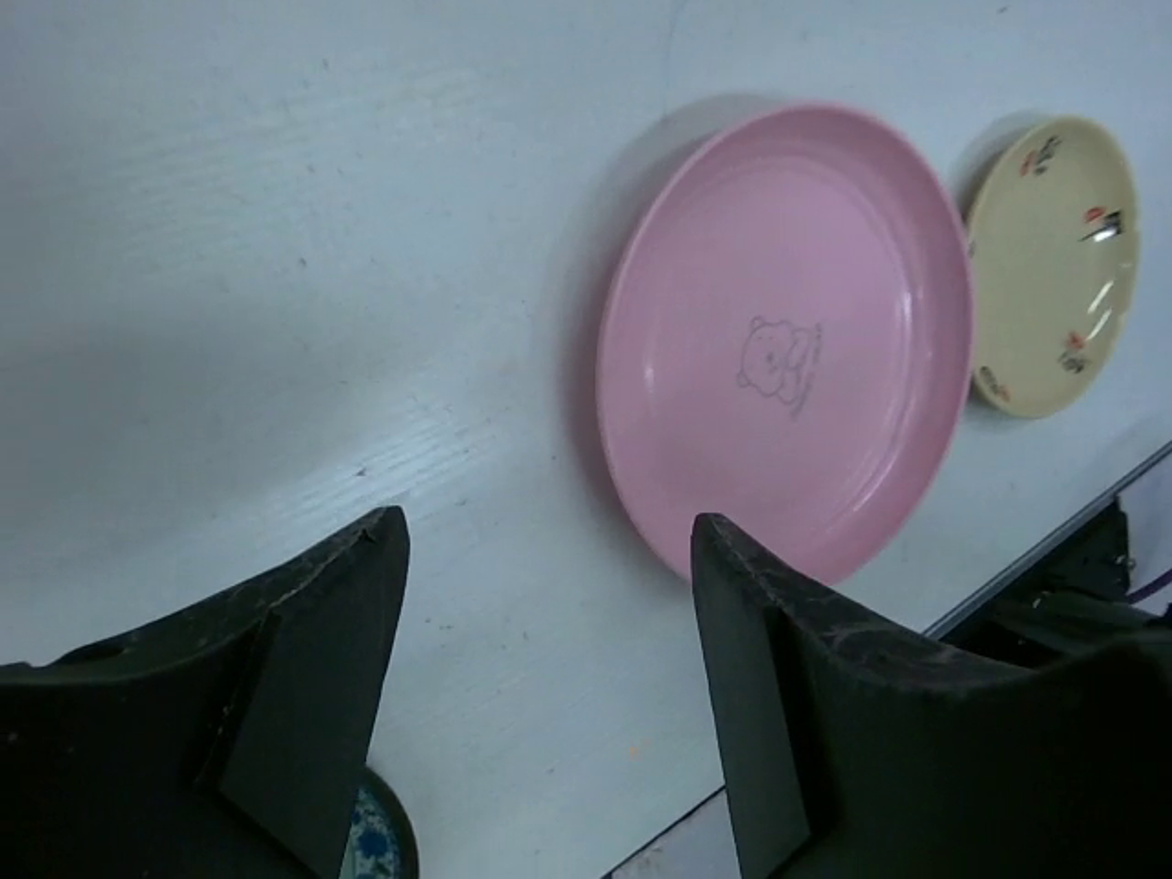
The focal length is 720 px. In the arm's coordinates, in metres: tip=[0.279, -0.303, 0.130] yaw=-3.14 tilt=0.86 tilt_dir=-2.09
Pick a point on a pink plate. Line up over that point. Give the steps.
Pink plate: pixel (788, 339)
Spot straight below the gripper: (395, 448)
Gap right in the picture ≈ 0.173 m
Gap up in the picture ≈ 0.036 m
Picture right, in the arm's axes = (cos(yaw), sin(yaw)) = (cos(-3.14), sin(-3.14)) = (-1.000, -0.002)
Picture up, in the arm's axes = (-sin(yaw), cos(yaw)) = (0.002, -1.000)
Move = gap right * picture right + gap up * picture up = 0.173 * (-1.000, -0.002) + 0.036 * (0.002, -1.000) = (-0.173, -0.036) m
Goal = tip + move = (0.279, -0.303) + (-0.173, -0.036) = (0.106, -0.339) m
Length of the move = sqrt((-0.173)^2 + (-0.036)^2) = 0.177 m
Lined up before the move (within 0.02 m)? 0.177 >= 0.02, so no
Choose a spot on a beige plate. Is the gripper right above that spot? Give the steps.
Beige plate: pixel (1053, 266)
Spot straight below the gripper: (395, 448)
Gap right in the picture ≈ 0.363 m
Gap up in the picture ≈ 0.075 m
Picture right, in the arm's axes = (cos(yaw), sin(yaw)) = (cos(-3.14), sin(-3.14)) = (-1.000, -0.002)
Picture up, in the arm's axes = (-sin(yaw), cos(yaw)) = (0.002, -1.000)
Move = gap right * picture right + gap up * picture up = 0.363 * (-1.000, -0.002) + 0.075 * (0.002, -1.000) = (-0.363, -0.076) m
Goal = tip + move = (0.279, -0.303) + (-0.363, -0.076) = (-0.084, -0.379) m
Length of the move = sqrt((-0.363)^2 + (-0.076)^2) = 0.371 m
Lined up (within 0.02 m)? 0.371 >= 0.02, so no
